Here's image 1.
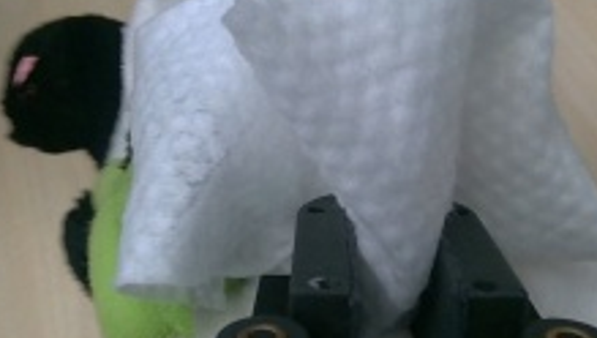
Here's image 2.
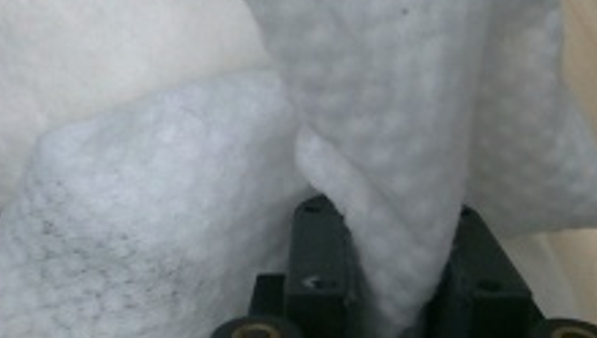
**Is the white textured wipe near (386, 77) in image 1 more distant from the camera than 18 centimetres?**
no

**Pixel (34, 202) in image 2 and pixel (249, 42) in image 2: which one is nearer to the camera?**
pixel (34, 202) in image 2

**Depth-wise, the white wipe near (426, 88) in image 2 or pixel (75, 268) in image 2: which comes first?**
the white wipe near (426, 88) in image 2

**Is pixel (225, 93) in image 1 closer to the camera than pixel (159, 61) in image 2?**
yes

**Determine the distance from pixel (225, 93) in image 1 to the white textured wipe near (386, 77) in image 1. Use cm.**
2.8 centimetres

